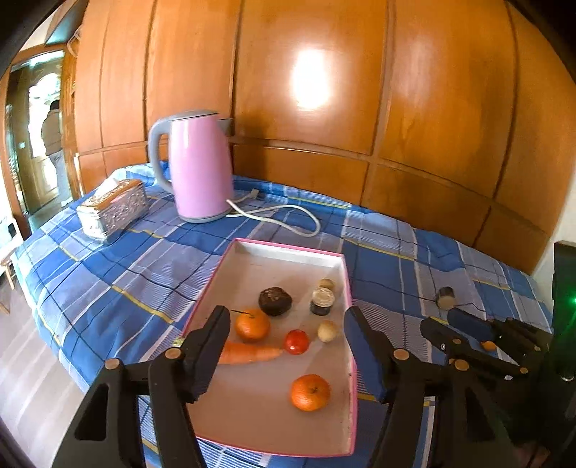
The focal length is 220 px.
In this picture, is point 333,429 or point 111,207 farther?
point 111,207

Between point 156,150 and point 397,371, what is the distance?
1.806 ft

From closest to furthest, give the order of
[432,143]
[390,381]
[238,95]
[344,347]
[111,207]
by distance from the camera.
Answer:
[390,381] < [344,347] < [111,207] < [432,143] < [238,95]

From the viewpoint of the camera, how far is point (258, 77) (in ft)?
1.44

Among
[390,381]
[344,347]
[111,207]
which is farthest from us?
[111,207]

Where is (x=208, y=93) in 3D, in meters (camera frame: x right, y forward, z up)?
(-0.222, 0.492, 0.451)

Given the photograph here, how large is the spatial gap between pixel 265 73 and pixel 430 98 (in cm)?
41.2

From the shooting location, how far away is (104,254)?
0.36 meters

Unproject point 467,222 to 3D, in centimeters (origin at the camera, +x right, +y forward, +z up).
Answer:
(51.8, 47.3, 8.1)

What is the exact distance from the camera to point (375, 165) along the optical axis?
495 millimetres

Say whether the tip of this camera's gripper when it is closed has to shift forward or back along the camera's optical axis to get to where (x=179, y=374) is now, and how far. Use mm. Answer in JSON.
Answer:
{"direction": "back", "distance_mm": 65}

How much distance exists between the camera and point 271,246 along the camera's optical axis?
0.37 m

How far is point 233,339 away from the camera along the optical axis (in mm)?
250

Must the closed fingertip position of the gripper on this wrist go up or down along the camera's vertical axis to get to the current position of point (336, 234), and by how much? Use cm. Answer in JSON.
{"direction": "up", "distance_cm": 7.0}

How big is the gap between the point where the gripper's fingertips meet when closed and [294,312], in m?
0.17

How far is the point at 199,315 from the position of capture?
0.26 meters

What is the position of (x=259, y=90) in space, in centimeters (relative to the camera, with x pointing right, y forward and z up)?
(-6.9, 46.2, 41.5)

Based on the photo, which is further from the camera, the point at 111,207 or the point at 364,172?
the point at 364,172

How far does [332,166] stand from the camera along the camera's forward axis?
52.8cm

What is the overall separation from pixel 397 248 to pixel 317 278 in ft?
0.73

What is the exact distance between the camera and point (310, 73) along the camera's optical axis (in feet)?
1.33

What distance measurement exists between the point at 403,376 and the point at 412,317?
295 millimetres

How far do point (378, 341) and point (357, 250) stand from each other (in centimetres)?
36.7

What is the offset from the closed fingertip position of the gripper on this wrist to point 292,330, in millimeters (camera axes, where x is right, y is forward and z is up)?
(8, 116, -58)

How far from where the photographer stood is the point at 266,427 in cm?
16.6

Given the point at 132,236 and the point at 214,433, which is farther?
the point at 132,236

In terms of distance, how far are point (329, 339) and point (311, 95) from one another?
518mm
